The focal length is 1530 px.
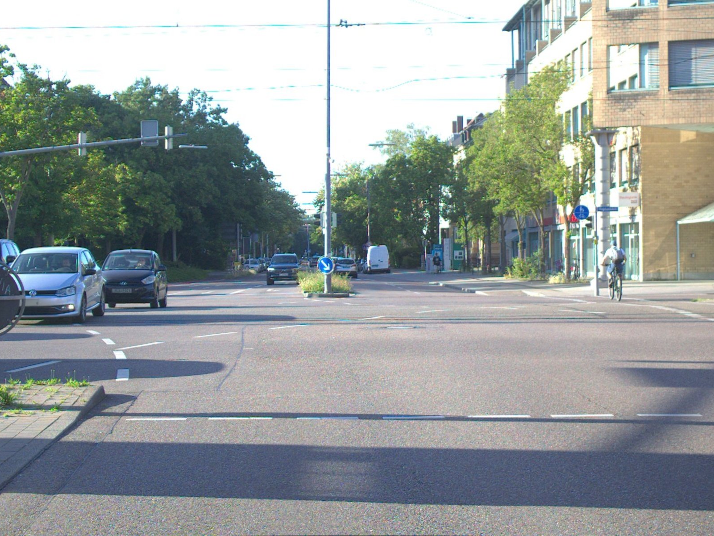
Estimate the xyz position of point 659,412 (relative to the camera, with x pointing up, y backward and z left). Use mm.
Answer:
(-1226, -13149, -2594)

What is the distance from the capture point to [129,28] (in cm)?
2869

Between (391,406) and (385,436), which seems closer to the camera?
(385,436)

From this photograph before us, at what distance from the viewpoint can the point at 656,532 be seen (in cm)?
787

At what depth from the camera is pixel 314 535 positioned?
7.86 metres

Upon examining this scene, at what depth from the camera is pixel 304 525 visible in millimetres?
8135

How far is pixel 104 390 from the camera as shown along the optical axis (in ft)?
46.5

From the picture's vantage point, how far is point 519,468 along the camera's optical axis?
10074 mm

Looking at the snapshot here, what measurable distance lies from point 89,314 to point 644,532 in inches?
874

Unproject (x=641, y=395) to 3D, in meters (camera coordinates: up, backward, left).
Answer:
(-1.18, -14.22, -2.65)

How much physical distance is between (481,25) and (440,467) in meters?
19.5

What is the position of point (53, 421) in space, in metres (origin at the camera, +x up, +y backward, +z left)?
(-1.24, -12.41, 2.46)

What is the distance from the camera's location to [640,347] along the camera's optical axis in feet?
66.4

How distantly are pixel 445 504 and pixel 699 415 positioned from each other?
4.68m

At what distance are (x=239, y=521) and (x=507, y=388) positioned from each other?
23.1ft

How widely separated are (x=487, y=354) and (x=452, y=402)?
5.24 m

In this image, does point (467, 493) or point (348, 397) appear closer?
point (467, 493)

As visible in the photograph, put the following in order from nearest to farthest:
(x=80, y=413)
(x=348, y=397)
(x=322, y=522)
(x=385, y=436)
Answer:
1. (x=322, y=522)
2. (x=385, y=436)
3. (x=80, y=413)
4. (x=348, y=397)

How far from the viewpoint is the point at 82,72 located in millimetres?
76262

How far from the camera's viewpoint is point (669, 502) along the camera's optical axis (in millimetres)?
8856

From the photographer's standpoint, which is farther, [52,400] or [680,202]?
[680,202]

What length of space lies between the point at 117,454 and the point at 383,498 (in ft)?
8.42

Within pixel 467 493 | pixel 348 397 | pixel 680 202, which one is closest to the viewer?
pixel 467 493
